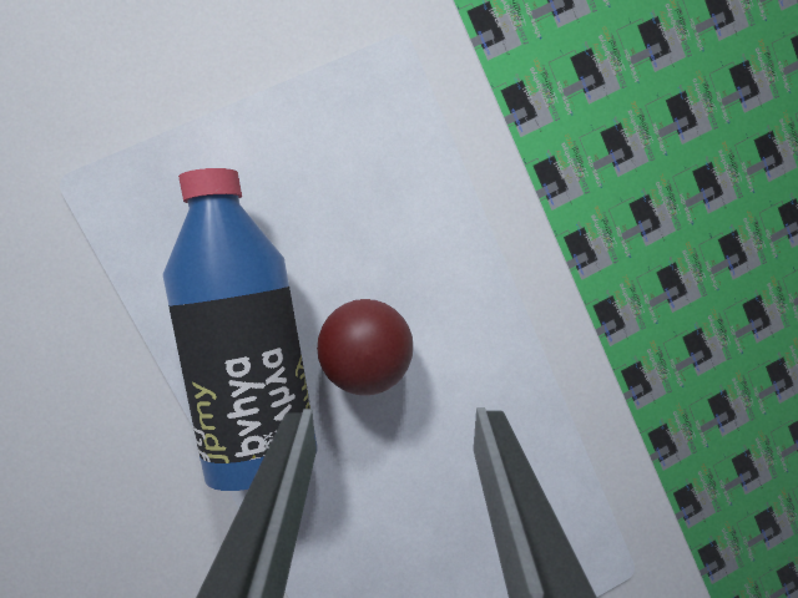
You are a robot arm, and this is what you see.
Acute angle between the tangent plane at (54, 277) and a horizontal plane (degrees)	0
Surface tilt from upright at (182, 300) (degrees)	57
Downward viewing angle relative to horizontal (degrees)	81
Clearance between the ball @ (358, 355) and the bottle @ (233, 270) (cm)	0.9
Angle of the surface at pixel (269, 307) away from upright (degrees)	43
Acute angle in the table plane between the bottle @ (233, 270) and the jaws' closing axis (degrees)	82
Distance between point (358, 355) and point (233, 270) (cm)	7.6
